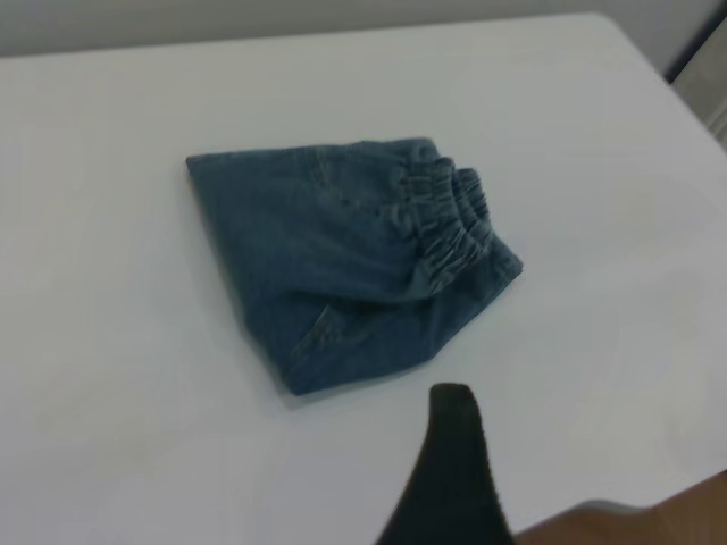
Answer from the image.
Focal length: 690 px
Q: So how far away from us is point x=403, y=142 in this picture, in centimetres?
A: 72.3 cm
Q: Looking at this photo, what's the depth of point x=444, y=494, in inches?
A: 3.5 in
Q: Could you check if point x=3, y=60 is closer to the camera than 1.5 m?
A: yep
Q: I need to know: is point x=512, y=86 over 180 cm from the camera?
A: nope
